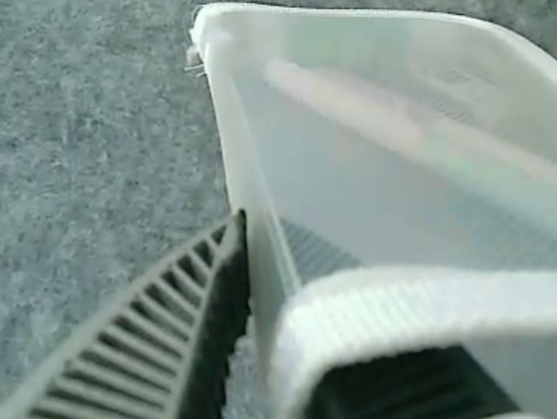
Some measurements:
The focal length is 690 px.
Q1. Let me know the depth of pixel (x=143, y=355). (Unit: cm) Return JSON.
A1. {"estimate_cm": 9.9}

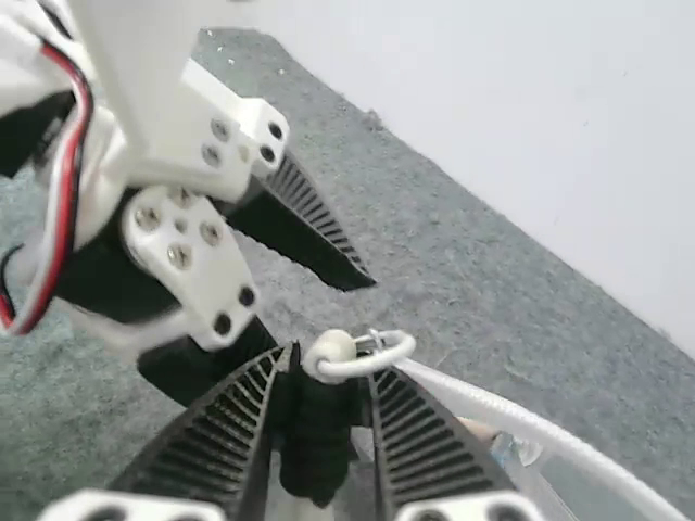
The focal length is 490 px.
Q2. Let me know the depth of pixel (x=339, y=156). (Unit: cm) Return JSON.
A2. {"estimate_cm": 53.4}

